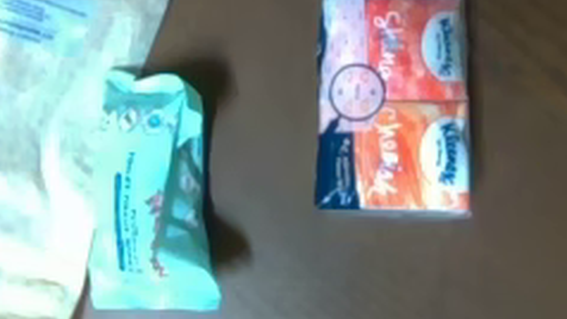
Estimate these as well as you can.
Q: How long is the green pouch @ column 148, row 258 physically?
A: 117 mm
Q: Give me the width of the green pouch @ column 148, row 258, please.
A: 53 mm
